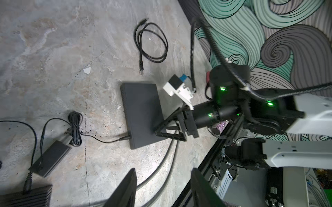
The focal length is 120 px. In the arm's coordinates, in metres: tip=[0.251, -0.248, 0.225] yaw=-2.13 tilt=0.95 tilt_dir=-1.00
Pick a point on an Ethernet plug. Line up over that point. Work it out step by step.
Ethernet plug: pixel (142, 71)
Where the gripper would land: (113, 160)
Gap right in the picture ≈ 0.052 m
Gap up in the picture ≈ 0.246 m
Picture right, in the arm's axes = (cos(yaw), sin(yaw)) = (cos(-2.13), sin(-2.13)) = (-0.531, -0.848)
Picture up, in the arm's axes = (-sin(yaw), cos(yaw)) = (0.848, -0.531)
Move = gap right × picture right + gap up × picture up = 0.052 × (-0.531, -0.848) + 0.246 × (0.848, -0.531) = (0.181, -0.175) m
Target = tip + move = (0.251, -0.248) + (0.181, -0.175) = (0.432, -0.423) m
Length of the move = √(0.181² + (-0.175)²) = 0.252 m
Already lined up (within 0.02 m)? 0.252 ≥ 0.02, so no
